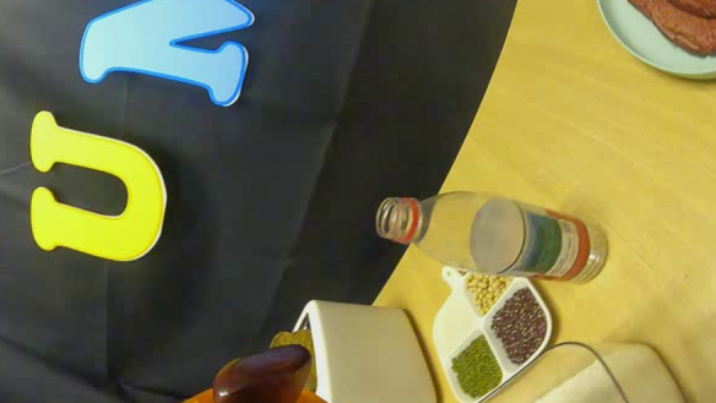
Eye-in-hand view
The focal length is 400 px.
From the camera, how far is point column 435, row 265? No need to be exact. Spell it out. fifty-seven centimetres
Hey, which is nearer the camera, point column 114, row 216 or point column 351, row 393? point column 351, row 393
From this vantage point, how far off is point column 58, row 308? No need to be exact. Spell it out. sixty-eight centimetres
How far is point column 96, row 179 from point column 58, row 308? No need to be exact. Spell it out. thirty-nine centimetres
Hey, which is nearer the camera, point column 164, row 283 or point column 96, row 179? point column 96, row 179
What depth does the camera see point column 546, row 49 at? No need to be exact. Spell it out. forty-two centimetres
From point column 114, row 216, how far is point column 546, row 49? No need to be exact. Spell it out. seventy-nine centimetres
